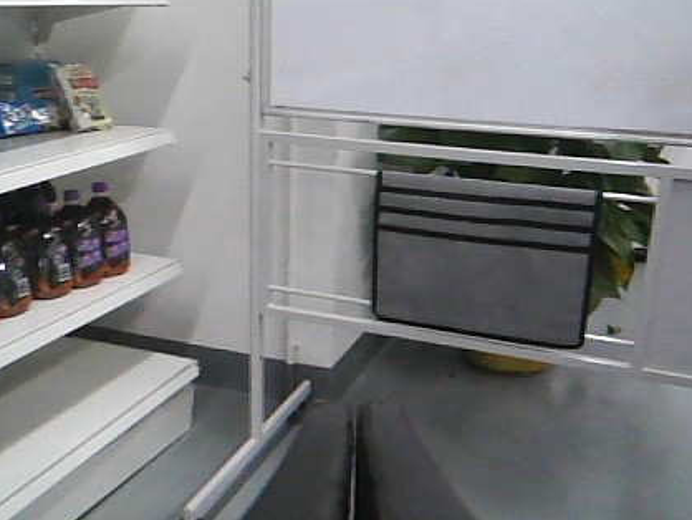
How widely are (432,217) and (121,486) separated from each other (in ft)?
2.910

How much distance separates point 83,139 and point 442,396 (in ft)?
3.683

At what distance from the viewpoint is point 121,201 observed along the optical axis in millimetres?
2108

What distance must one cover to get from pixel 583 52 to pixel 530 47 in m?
0.084

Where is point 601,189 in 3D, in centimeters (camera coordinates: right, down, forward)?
(44.3, -12.2, 142.0)

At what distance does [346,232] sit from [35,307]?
73.2 centimetres

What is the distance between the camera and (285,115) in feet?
4.958

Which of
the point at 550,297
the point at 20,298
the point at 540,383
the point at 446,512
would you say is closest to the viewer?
the point at 446,512

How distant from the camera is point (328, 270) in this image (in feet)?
6.442

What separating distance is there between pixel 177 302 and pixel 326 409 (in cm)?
208.2

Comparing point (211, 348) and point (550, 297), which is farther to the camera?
point (211, 348)

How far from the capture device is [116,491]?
1.728m

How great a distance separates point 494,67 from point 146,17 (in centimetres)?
94.2

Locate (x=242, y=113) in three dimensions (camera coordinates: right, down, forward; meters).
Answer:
(-0.244, -0.343, 1.918)

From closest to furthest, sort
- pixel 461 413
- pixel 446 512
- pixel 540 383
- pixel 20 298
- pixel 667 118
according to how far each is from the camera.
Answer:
pixel 446 512, pixel 667 118, pixel 20 298, pixel 461 413, pixel 540 383

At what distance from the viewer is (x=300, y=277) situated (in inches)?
78.47

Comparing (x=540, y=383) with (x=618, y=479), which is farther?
(x=540, y=383)

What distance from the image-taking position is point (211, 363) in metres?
2.166

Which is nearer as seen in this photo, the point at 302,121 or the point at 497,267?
the point at 497,267

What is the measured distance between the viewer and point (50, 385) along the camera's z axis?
181.4 cm

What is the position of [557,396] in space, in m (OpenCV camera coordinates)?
(0.567, 0.369, 2.204)

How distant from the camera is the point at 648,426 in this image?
5.767 feet

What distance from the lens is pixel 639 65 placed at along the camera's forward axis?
1290mm
